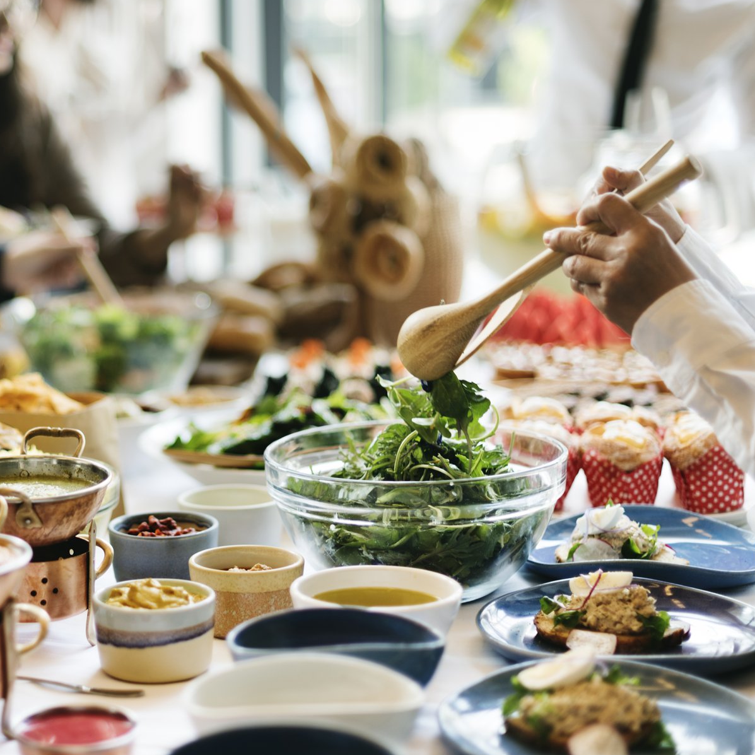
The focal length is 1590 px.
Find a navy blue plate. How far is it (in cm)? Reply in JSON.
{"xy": [676, 531], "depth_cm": 143.9}
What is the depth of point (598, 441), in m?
1.511
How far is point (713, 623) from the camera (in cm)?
121.0
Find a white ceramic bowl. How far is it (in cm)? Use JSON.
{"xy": [306, 694], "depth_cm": 103.8}
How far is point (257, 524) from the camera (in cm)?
142.7
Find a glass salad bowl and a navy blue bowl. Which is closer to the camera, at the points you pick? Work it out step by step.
Glass salad bowl: at (418, 509), depth ≈ 125.0 cm
Navy blue bowl: at (344, 638), depth ≈ 110.6 cm
Comparison: 110.6 < 125.0
Answer: navy blue bowl
